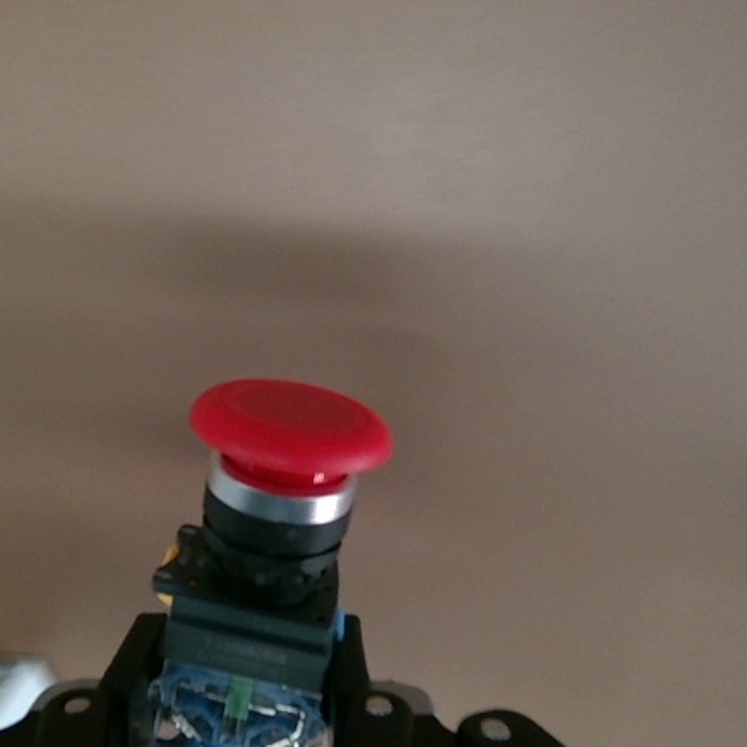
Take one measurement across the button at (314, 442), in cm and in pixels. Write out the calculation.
Real size ≈ 3.9 cm
Opposite edges: (191, 418), (387, 457)
Size in pixels = √((387 - 191)² + (457 - 418)²) = 200 px
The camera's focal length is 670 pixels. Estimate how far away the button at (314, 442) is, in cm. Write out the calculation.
Distance = focal length · real size / size in pixels = 670 · 3.9 / 200 = 13.1 cm
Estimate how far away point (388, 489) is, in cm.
38.2
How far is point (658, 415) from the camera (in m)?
0.352
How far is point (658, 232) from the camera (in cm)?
32.3
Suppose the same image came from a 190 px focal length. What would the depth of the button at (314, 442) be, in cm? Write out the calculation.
Distance = focal length · real size / size in pixels = 190 · 3.9 / 200 = 3.7 cm
